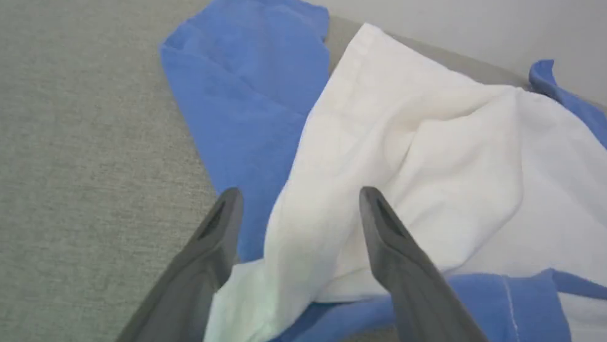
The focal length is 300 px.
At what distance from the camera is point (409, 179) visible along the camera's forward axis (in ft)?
0.586

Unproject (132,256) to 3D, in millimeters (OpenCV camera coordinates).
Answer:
(-81, 41, 147)

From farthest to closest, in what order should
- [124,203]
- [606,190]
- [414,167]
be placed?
[606,190]
[414,167]
[124,203]

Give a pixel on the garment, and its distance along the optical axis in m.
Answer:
(444,153), 0.189 m

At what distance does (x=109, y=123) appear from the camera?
0.185 m

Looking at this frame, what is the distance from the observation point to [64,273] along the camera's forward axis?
0.447 ft

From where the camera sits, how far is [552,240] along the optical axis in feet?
0.718

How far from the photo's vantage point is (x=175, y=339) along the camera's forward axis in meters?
0.060

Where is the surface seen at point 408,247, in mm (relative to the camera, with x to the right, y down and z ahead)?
(27, 20, 78)

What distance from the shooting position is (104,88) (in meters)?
0.202

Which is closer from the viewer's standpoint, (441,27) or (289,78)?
(289,78)

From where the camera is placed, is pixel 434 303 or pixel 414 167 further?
pixel 414 167

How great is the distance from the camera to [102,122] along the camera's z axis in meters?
0.185

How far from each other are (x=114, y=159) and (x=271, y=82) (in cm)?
12.5

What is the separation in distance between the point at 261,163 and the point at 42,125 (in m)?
0.128

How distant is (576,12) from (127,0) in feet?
2.315

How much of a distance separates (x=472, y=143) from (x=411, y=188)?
0.185ft

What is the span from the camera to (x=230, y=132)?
0.197m
